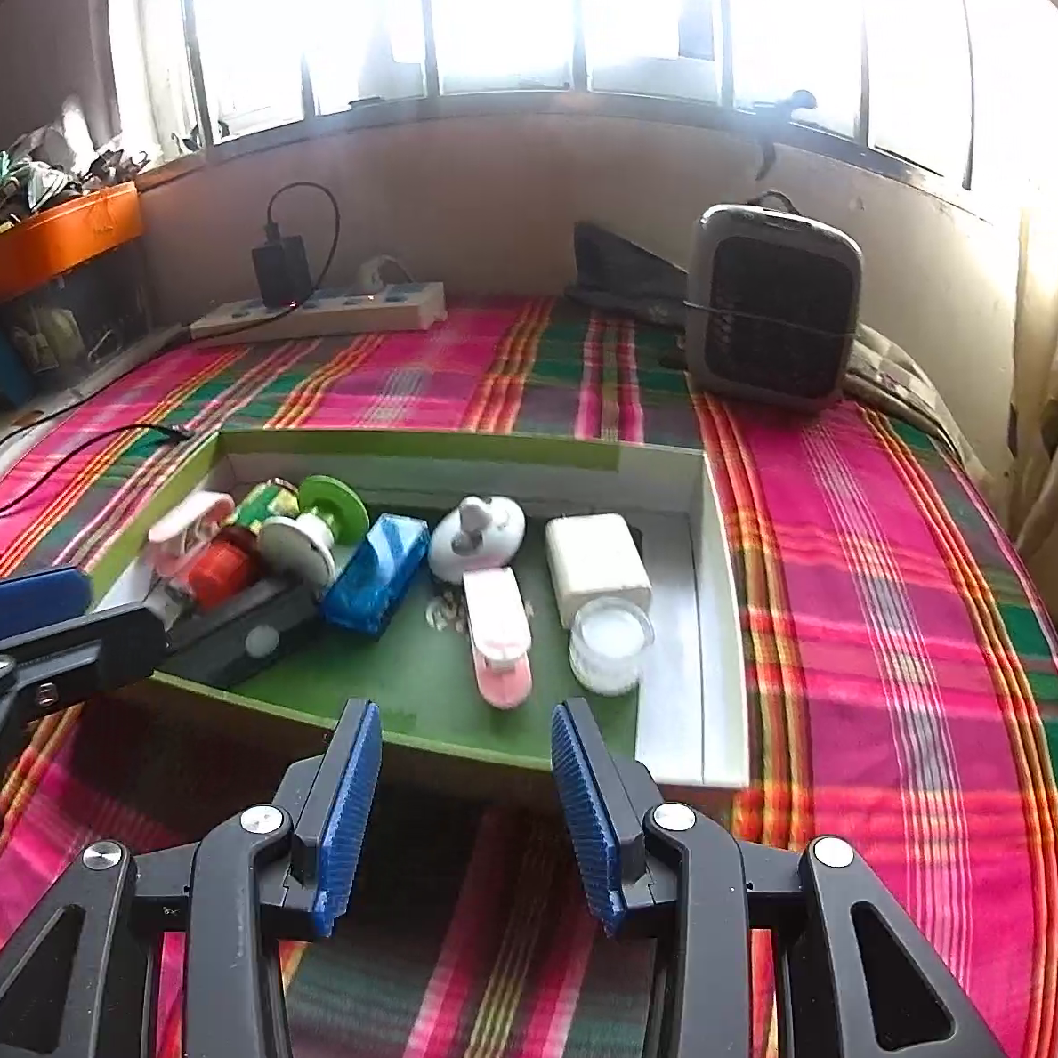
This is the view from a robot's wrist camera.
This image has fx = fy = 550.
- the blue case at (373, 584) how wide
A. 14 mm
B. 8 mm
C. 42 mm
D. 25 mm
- D.
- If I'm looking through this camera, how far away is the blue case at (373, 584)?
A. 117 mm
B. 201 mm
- B.
